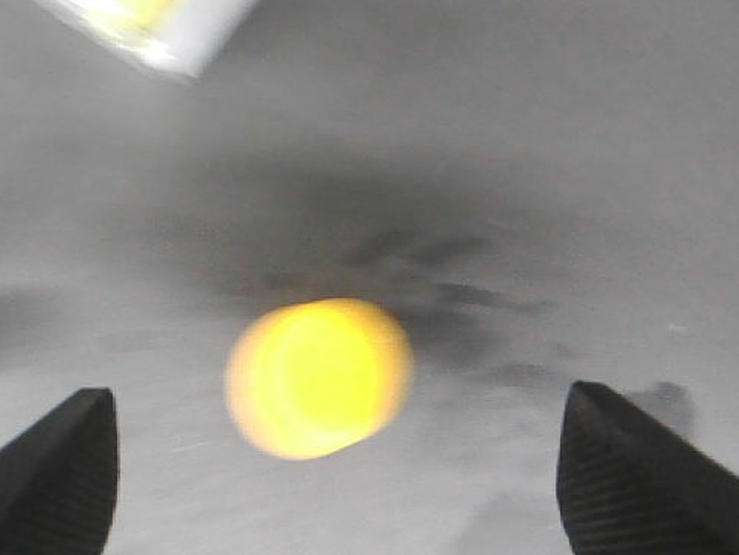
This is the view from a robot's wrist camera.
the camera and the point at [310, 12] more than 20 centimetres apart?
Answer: yep
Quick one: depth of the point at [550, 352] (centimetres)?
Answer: 27.1 centimetres from the camera.
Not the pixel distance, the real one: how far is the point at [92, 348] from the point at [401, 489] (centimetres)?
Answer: 12.3 centimetres or so.
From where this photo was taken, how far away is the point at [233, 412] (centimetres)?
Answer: 26.9 centimetres, roughly.
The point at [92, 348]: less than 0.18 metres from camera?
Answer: nope
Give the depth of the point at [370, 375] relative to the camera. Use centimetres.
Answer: The point at [370, 375] sits about 19.7 centimetres away.
